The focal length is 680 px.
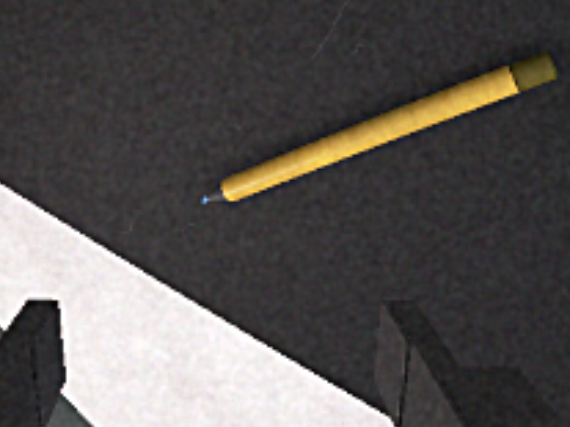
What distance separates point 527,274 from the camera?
0.900 feet

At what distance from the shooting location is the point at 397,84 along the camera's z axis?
9.53 inches

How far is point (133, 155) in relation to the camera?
0.285 metres

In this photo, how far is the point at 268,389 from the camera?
35.3 centimetres

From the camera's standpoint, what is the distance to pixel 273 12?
9.33 inches
